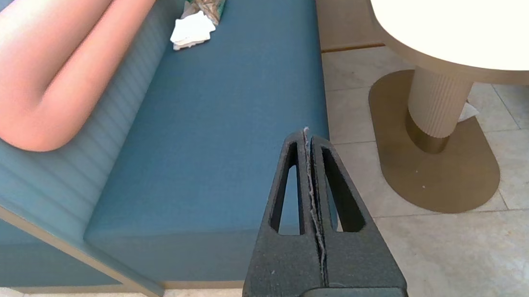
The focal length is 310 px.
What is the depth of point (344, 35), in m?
1.763
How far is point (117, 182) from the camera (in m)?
0.722
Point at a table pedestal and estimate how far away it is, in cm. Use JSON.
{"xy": [439, 163], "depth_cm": 124.7}
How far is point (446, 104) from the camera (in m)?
1.064
